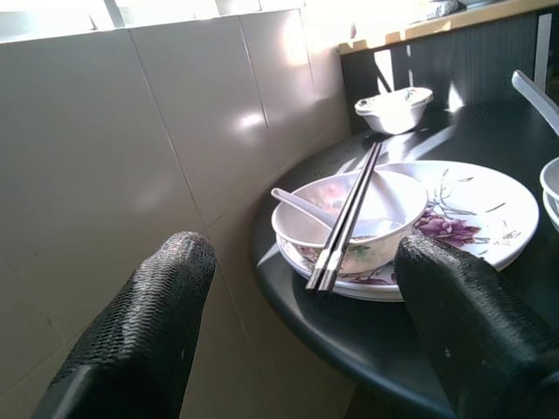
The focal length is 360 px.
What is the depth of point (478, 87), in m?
0.713
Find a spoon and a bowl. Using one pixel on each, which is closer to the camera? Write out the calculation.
Spoon: at (377, 226), depth: about 34.3 cm
Bowl: at (393, 113), depth: about 62.2 cm
Compare the depths: 34.3 < 62.2
Closer: spoon
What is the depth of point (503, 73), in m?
0.682
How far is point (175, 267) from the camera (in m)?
0.077
